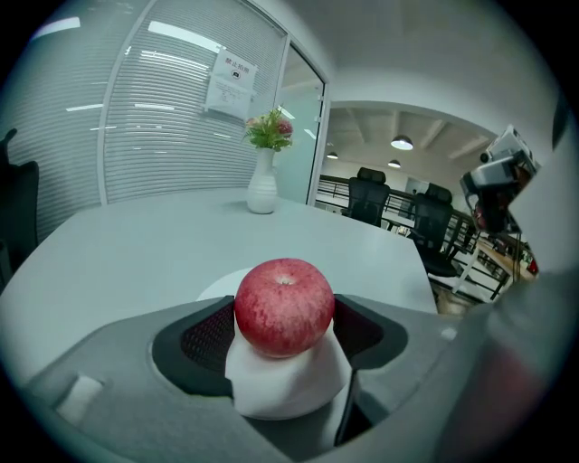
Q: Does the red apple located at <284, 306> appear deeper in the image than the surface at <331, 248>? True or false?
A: False
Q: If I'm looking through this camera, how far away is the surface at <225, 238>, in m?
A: Around 0.258 metres
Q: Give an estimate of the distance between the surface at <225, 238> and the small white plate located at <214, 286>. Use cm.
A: Around 13.8 centimetres
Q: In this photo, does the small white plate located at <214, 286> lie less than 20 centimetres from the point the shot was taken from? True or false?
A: True
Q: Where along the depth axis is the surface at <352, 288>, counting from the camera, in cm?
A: Around 17.6 centimetres
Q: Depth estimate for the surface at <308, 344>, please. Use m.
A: Around 0.065 metres
